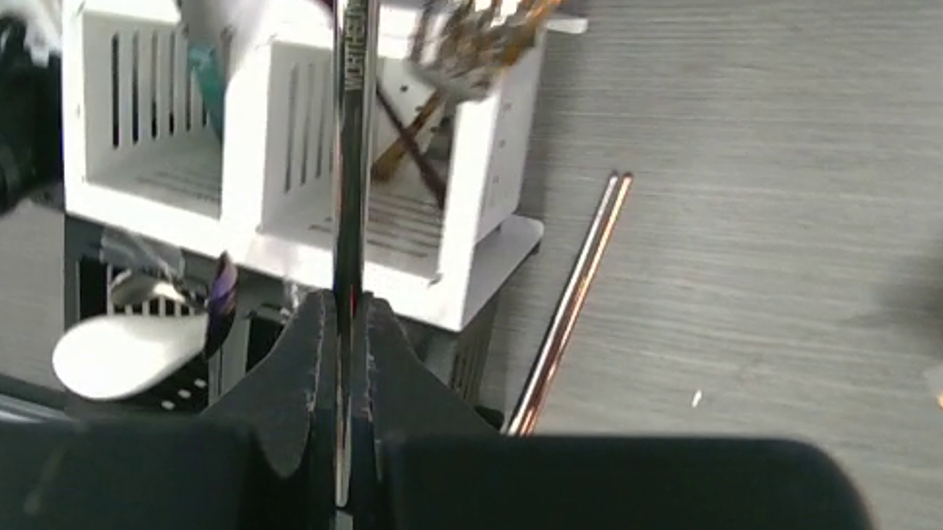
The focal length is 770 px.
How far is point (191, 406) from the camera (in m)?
0.38
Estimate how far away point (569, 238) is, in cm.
37.4
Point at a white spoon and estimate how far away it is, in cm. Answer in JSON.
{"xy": [112, 357], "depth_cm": 35.5}
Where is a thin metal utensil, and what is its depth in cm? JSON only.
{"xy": [569, 304], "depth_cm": 38.2}
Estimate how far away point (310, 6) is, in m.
0.26
